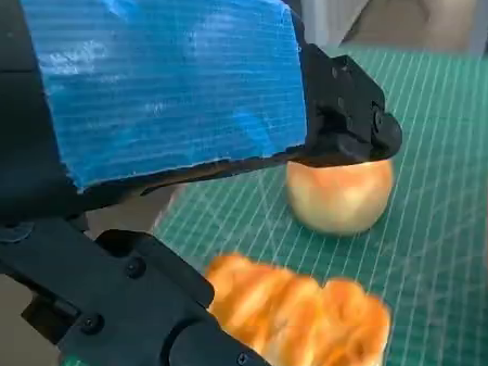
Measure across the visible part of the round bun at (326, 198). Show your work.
Actual size ≈ 6.6 cm
Endpoints: (289, 199), (387, 197)
Apparent size = √((387 - 289)² + (199 - 197)²) = 98 px
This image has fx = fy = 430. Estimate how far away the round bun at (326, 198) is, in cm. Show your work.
Depth = focal length · actual size / apparent size = 430 · 6.6 / 98 = 29.0 cm
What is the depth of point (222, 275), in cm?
22.8
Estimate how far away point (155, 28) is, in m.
0.061
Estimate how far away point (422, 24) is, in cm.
186.1
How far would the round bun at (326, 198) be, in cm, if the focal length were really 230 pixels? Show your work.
Depth = focal length · actual size / apparent size = 230 · 6.6 / 98 = 15.5 cm
